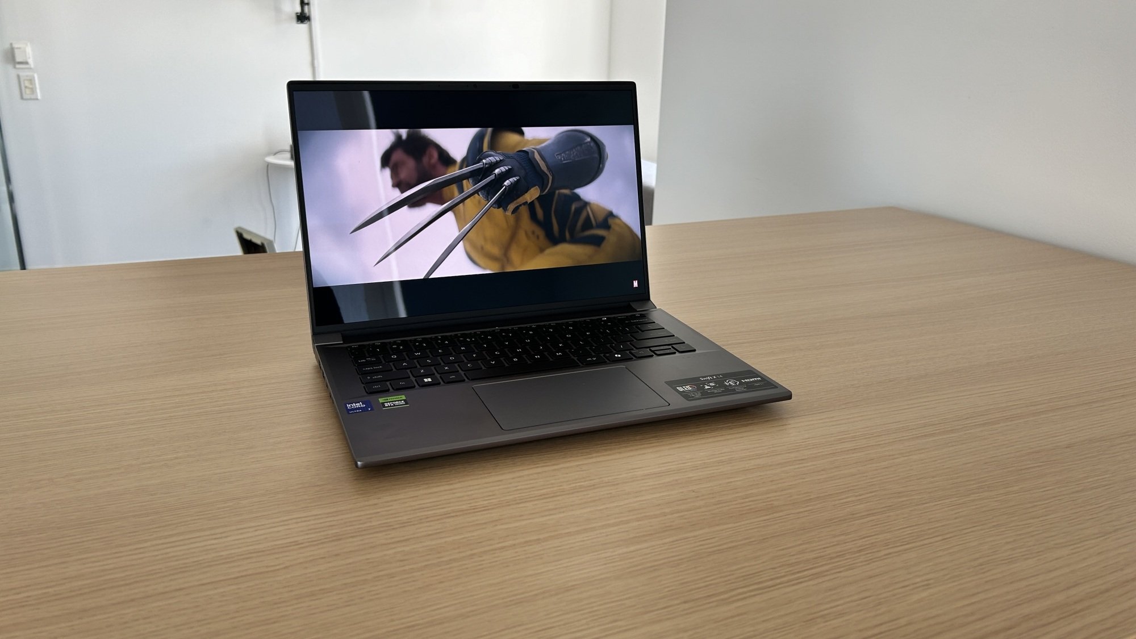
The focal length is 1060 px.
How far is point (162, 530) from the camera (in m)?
0.616
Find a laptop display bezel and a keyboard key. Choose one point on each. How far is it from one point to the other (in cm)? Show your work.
Laptop display bezel: at (481, 313), depth ~ 86.8 cm
Keyboard key: at (520, 368), depth ~ 79.8 cm
Offset in the image plane ~ 5.5 cm
Depth offset = 86.8 - 79.8 = 7.0 cm
Distance = sqrt(offset in the image plane**2 + depth offset**2) = sqrt(5.5**2 + 7.0**2) = 8.9 cm
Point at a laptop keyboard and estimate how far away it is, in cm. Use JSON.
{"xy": [511, 351], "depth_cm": 82.5}
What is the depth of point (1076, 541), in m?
0.632
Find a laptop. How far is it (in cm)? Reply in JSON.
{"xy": [488, 268], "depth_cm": 87.1}
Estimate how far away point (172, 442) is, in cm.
70.2
